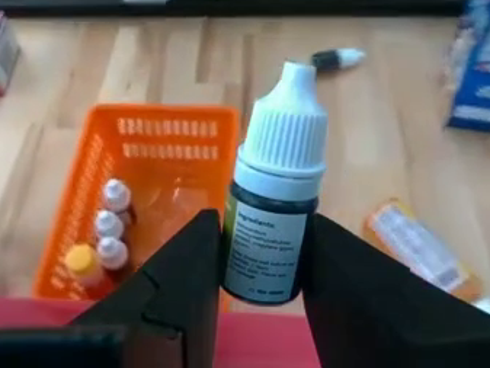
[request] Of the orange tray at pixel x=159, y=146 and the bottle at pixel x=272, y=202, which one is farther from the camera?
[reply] orange tray
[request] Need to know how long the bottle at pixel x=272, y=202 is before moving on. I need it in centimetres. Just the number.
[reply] 4.8
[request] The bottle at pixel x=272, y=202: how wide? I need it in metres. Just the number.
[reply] 0.016
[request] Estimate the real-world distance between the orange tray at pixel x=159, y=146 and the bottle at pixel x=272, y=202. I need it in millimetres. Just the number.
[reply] 288
